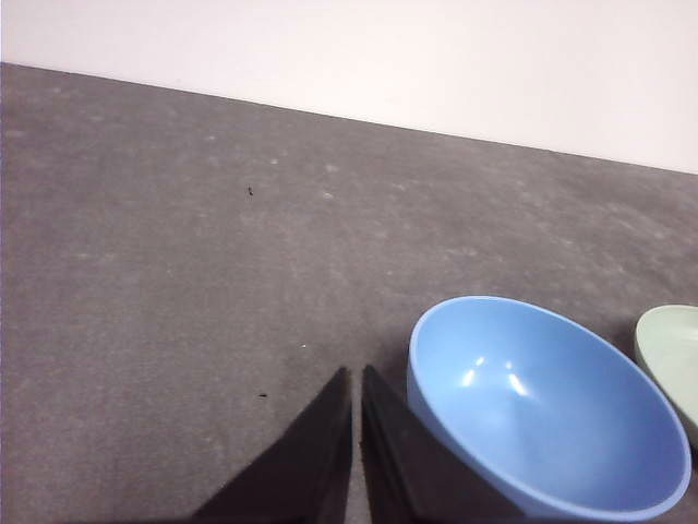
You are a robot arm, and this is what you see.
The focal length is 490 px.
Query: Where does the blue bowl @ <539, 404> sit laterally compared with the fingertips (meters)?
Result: 0.108 meters right
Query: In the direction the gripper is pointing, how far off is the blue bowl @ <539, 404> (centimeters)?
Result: 14.5 centimeters
